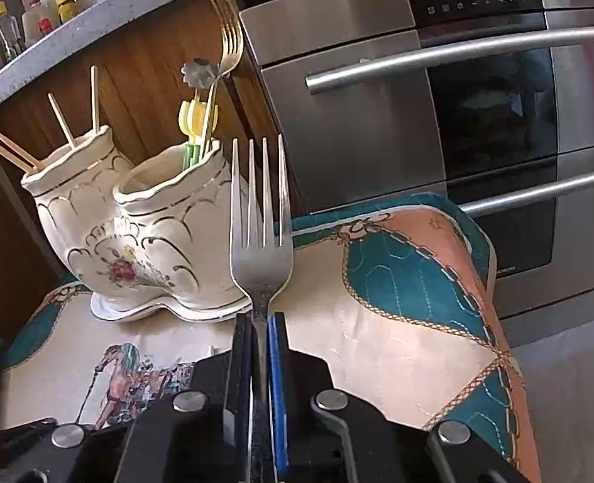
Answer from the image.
Q1. Distance of the steel oven at 479,122 relative to the surface at 510,33?
A1. Estimated: 13.1 cm.

